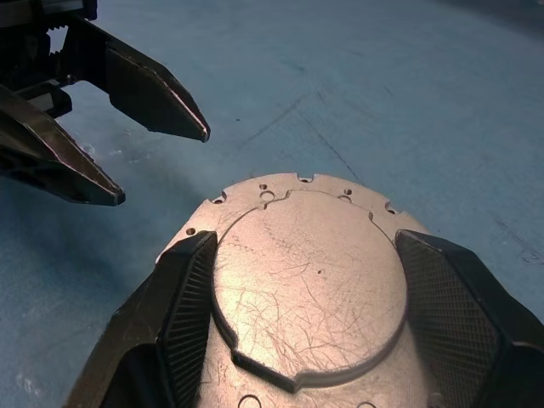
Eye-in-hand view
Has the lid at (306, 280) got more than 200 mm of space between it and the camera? No.
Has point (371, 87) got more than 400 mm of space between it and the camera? No.
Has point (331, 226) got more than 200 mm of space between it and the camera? No.
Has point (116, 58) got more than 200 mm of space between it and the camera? No.
